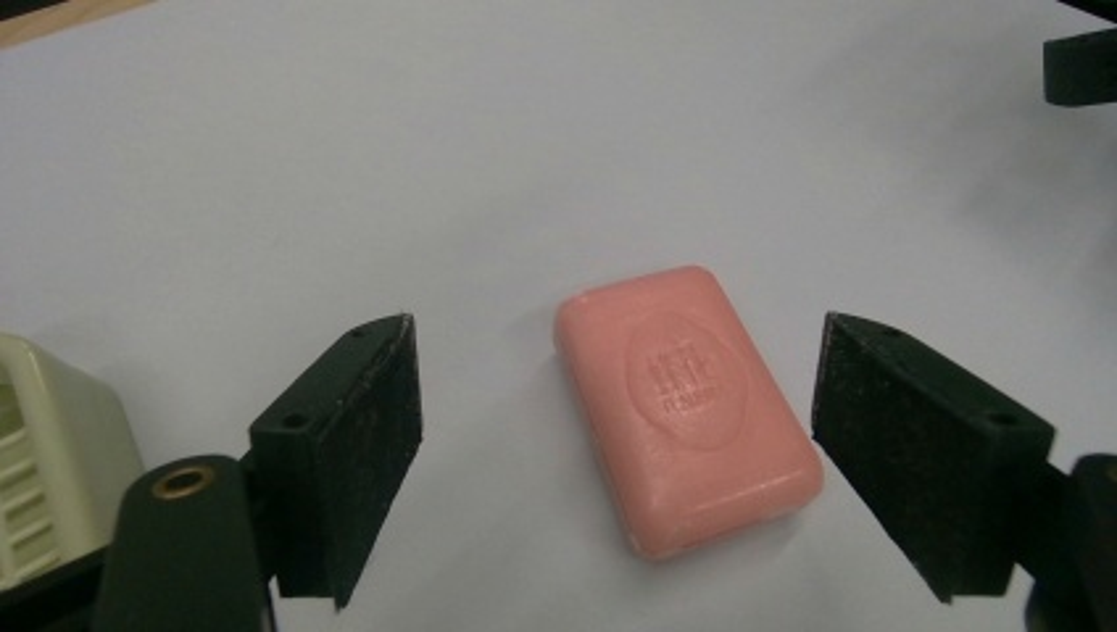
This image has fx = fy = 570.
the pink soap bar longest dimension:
74 mm.
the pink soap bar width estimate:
50 mm.
